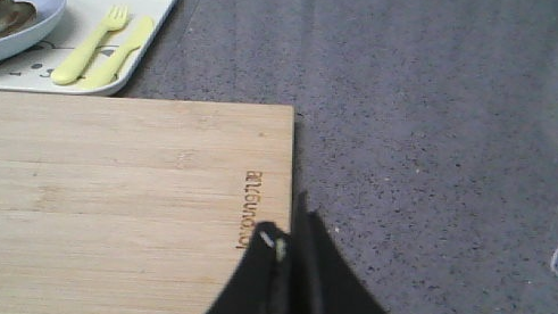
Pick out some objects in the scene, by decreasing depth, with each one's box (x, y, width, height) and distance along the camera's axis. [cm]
yellow fork: [51, 6, 77, 79], 48.2 cm
yellow knife: [78, 16, 77, 73], 48.0 cm

